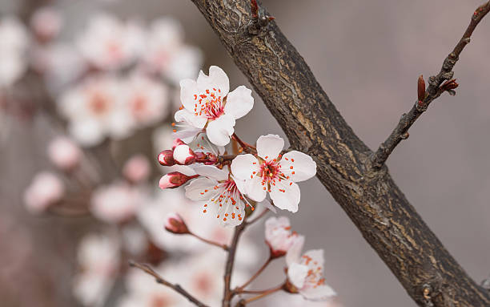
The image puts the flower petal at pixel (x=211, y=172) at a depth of 0.210 m.
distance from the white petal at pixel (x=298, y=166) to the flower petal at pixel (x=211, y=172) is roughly 0.025 m
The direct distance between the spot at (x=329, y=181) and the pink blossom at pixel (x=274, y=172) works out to 0.017 m.
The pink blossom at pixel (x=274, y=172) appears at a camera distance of 0.218 m.
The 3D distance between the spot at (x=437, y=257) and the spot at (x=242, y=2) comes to 0.096 m.
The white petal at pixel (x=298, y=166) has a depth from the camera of 0.215 m.
